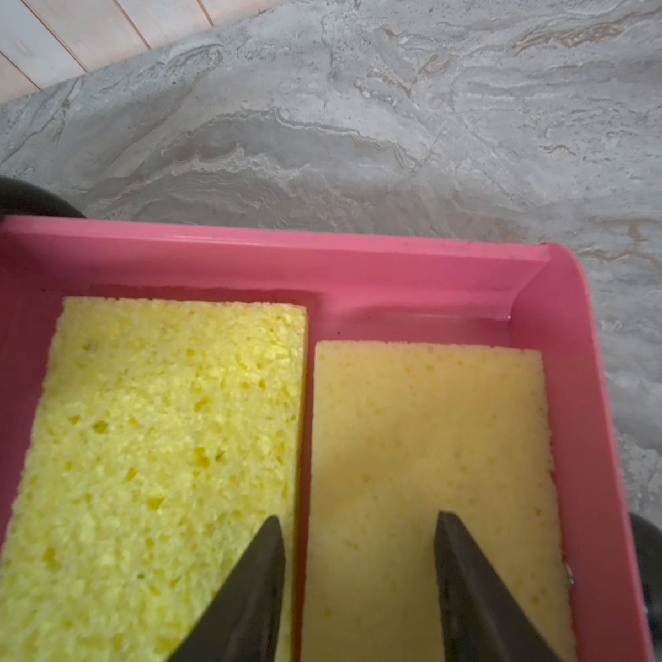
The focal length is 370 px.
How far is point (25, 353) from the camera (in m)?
0.121
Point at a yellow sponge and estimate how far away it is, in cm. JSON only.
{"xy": [159, 474], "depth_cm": 10.3}
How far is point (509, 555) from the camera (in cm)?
9.3
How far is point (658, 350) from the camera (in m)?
0.145
